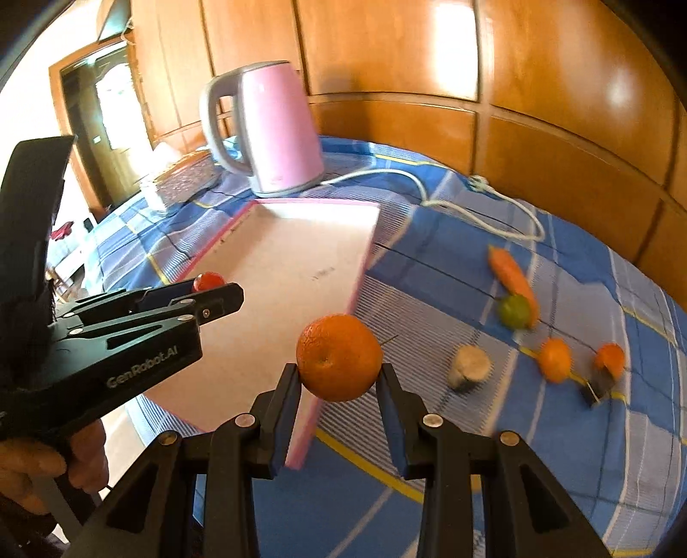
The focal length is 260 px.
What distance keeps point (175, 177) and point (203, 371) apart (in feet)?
1.564

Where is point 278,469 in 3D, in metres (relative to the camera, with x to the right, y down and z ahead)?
(-0.018, 0.052, 0.068)

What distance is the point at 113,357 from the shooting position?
0.207 feet

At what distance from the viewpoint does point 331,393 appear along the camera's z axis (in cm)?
10.3

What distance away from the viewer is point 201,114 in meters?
0.286

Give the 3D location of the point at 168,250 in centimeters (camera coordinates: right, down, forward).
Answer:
(-27.4, -8.0, 35.9)

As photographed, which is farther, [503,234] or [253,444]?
[503,234]

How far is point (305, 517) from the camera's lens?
0.126 m

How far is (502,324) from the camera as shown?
0.218 meters

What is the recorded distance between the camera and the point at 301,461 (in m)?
0.146

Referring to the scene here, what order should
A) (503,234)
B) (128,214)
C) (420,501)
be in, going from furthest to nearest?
(128,214)
(503,234)
(420,501)

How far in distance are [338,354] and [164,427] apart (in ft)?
0.621

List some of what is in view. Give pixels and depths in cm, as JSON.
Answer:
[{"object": "carrot", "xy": [513, 277], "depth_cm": 23.2}, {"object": "pink kettle", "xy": [279, 128], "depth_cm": 34.4}, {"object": "blue checked cloth", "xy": [429, 257], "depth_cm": 28.7}, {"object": "tray", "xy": [279, 292], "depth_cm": 26.1}]

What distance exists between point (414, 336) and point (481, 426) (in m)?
0.095

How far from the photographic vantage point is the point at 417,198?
38.0cm

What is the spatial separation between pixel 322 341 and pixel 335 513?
121 millimetres

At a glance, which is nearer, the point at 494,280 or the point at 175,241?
the point at 494,280

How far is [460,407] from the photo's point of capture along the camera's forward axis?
0.170 meters
